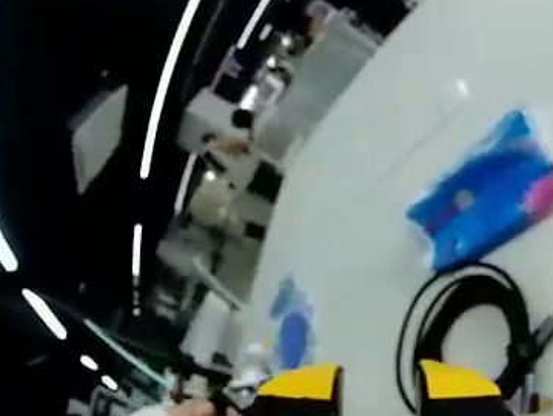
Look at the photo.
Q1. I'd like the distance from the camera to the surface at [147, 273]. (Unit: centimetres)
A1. 471.3 centimetres.

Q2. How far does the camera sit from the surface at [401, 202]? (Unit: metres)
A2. 0.349 metres.

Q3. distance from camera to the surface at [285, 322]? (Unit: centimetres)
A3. 49.0 centimetres.

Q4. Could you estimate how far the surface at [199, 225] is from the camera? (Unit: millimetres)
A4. 4761 millimetres.

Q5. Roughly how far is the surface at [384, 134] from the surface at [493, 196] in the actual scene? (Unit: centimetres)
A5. 30.8 centimetres.

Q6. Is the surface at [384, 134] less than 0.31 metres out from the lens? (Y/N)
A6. N.

